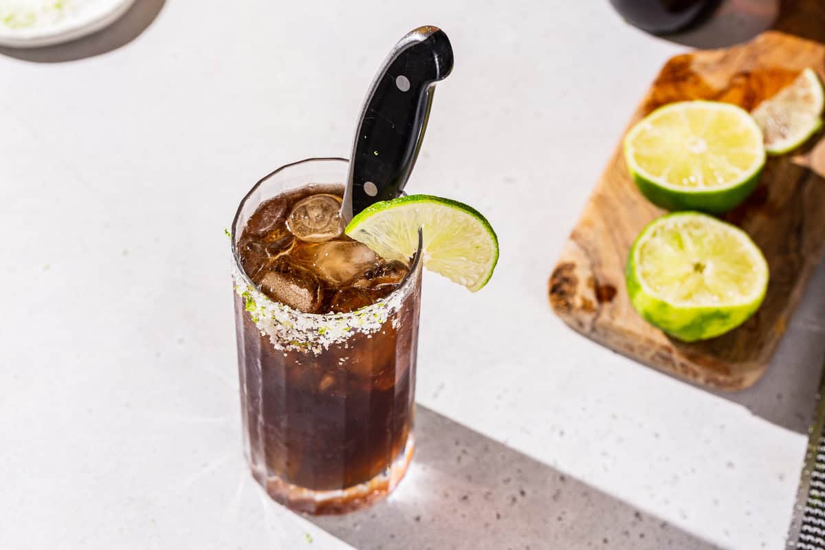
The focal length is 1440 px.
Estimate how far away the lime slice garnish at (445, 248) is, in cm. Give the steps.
Edges: (354, 216), (494, 270)
Actual size ≈ 4.8 cm
Size in pixels = √((494 - 354)² + (270 - 216)²) = 150 px
Depth = focal length · actual size / size in pixels = 1440 · 4.8 / 150 = 46.1 cm
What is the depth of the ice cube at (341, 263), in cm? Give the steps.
Edges: (313, 261), (377, 261)
Actual size ≈ 2.2 cm
Size in pixels = 377 - 313 = 64 px
Depth = focal length · actual size / size in pixels = 1440 · 2.2 / 64 = 49.5 cm
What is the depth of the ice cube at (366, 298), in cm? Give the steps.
Edges: (331, 303), (396, 288)
Actual size ≈ 2.2 cm
Size in pixels = √((396 - 331)² + (303 - 288)²) = 67 px
Depth = focal length · actual size / size in pixels = 1440 · 2.2 / 67 = 47.3 cm
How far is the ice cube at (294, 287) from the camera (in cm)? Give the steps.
Edges: (263, 274), (321, 304)
Actual size ≈ 2.1 cm
Size in pixels = √((321 - 263)² + (304 - 274)²) = 65 px
Depth = focal length · actual size / size in pixels = 1440 · 2.1 / 65 = 46.5 cm
